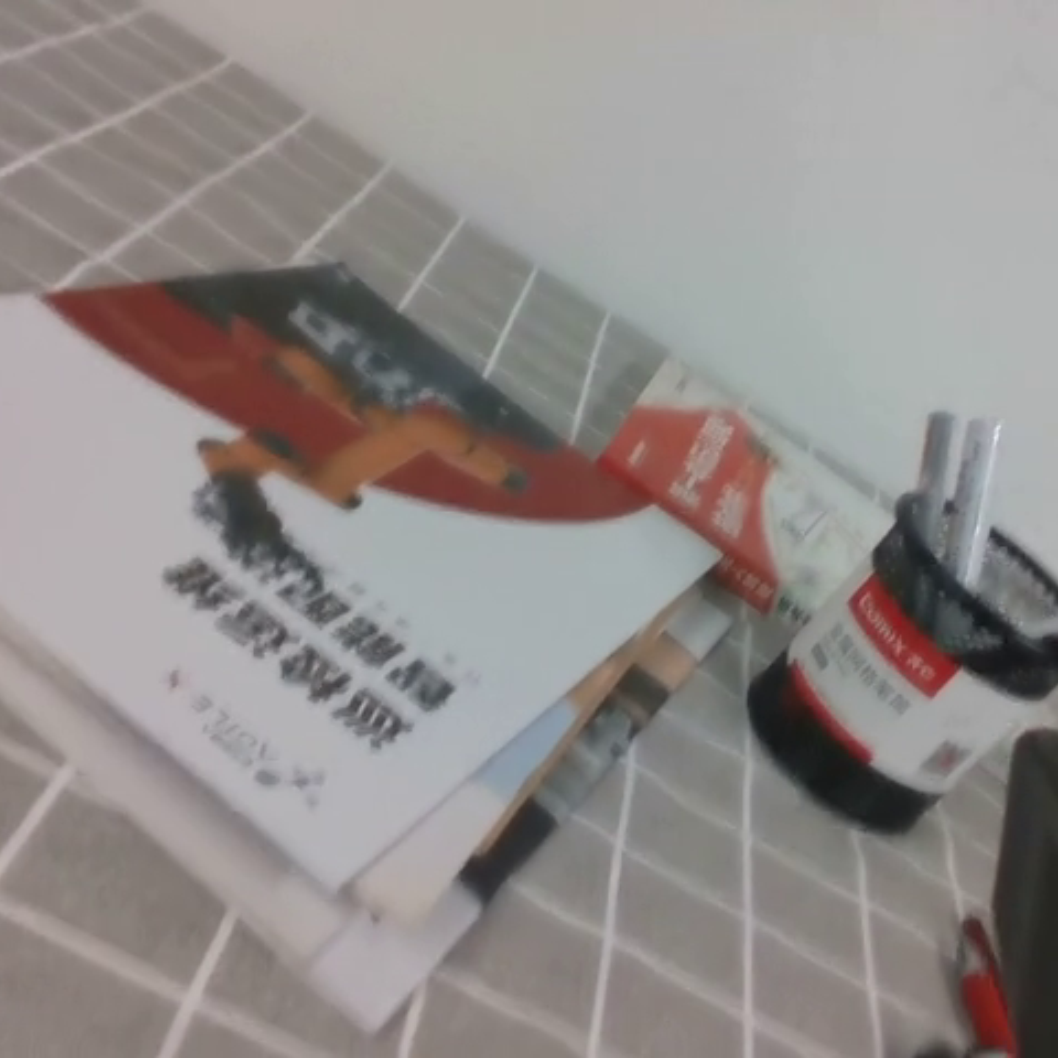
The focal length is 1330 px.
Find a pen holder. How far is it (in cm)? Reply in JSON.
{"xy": [911, 673], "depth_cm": 47.1}
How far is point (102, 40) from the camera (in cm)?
67.8
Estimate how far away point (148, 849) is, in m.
0.312
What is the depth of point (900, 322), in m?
0.775
